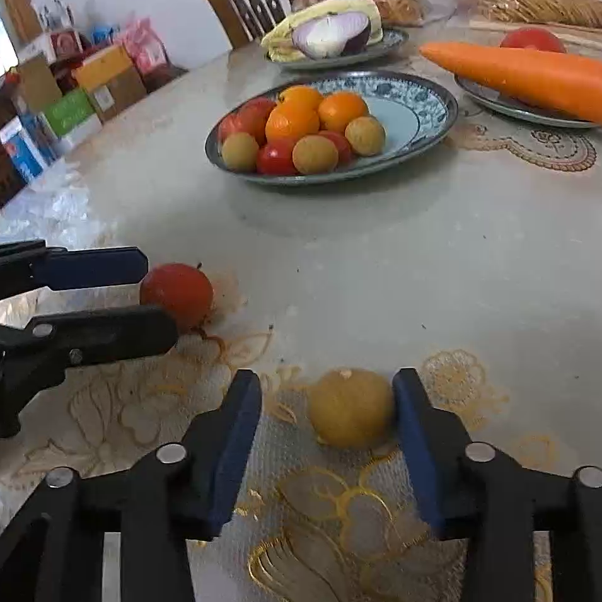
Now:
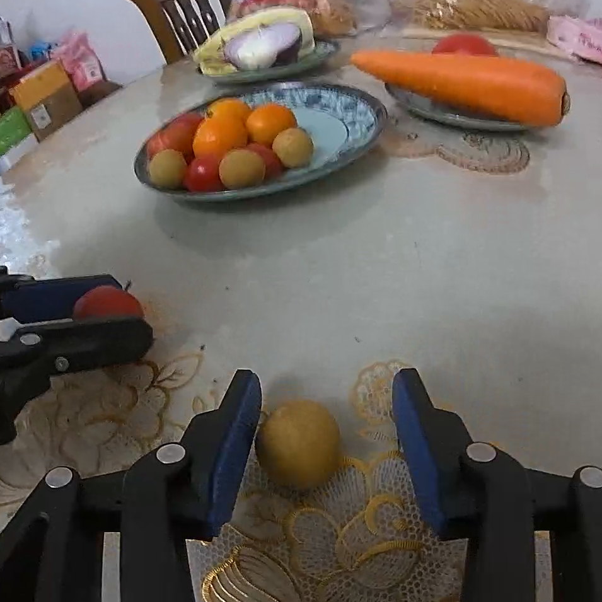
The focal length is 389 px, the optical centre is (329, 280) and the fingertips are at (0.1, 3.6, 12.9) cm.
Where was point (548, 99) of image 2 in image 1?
out of view
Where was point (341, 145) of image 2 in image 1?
[413, 135]
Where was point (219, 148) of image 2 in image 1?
[291, 133]
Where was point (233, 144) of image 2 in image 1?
[305, 130]
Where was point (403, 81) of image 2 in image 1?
[473, 73]
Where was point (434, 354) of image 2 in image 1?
[494, 345]
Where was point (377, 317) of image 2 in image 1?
[442, 305]
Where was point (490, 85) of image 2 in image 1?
[559, 81]
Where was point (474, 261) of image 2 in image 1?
[539, 257]
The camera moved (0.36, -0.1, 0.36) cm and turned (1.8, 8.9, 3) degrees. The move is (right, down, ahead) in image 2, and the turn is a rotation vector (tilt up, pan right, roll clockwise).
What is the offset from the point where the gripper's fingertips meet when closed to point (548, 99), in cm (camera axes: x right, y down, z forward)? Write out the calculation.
In image 1: out of view, so can't triangulate
Estimated depth ≈ 19.6 cm
Right of the camera ≈ 13.7 cm
Down from the camera ≈ -11.3 cm
Offset = (right, down, depth) − fingertips = (13.7, -11.3, 19.6) − (0.1, 3.6, 12.9) = (13.6, -14.9, 6.7) cm
Between the fingers? no
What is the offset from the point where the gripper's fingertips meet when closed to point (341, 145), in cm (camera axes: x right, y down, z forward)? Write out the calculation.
In image 1: (413, 135)
Lens distortion: small
Without the rotation = (413, 135) rotated by (-1.8, -8.9, -3) degrees = (344, 149)
Shift in y = 149 − 145 = 4 px, too small to triangulate
Estimated depth ≈ 23.9 cm
Right of the camera ≈ 0.8 cm
Down from the camera ≈ -8.6 cm
Offset = (right, down, depth) − fingertips = (0.8, -8.6, 23.9) − (0.1, 3.6, 12.9) = (0.7, -12.2, 11.0) cm
Between the fingers? no
